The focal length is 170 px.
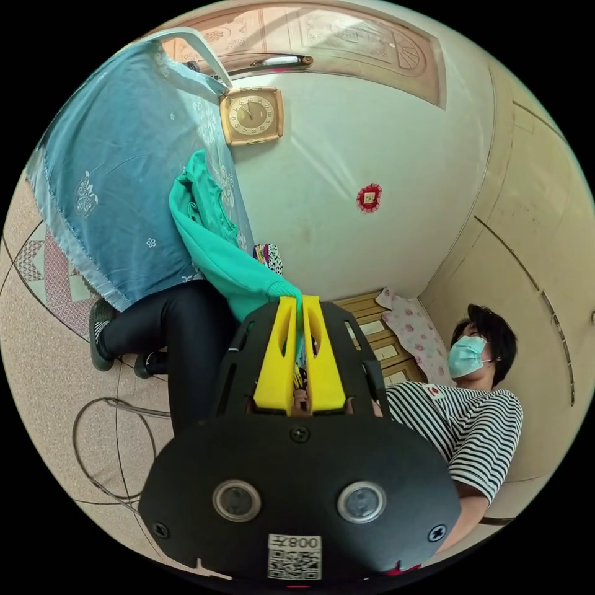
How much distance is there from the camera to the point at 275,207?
1420 millimetres

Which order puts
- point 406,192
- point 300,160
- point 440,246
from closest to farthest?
point 300,160 < point 406,192 < point 440,246

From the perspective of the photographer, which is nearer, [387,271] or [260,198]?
[260,198]

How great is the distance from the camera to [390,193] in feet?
4.77

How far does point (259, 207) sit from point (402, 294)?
309.9 cm

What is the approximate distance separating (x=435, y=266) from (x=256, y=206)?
3.23m

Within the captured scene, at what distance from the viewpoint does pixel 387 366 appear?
212.0cm

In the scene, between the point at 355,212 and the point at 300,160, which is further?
the point at 355,212

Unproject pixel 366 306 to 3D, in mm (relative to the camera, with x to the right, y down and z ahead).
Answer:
(1046, 68, 2628)

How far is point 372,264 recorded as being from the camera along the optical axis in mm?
2293

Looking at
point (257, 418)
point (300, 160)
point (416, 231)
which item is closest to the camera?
point (257, 418)

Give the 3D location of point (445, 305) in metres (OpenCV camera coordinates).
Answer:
(2.828, 0.072, 2.677)

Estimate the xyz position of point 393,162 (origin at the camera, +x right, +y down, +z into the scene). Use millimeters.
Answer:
(882, -1319, 1188)

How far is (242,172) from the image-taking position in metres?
1.10

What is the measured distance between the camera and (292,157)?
3.573 ft

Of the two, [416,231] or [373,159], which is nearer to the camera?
[373,159]

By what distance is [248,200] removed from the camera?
130.7 cm

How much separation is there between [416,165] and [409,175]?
14.2 cm

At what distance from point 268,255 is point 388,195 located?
1393mm

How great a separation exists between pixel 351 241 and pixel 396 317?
4.631 feet

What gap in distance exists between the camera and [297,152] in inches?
41.90

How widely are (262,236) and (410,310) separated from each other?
2505 millimetres

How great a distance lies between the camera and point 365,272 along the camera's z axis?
7.883 feet
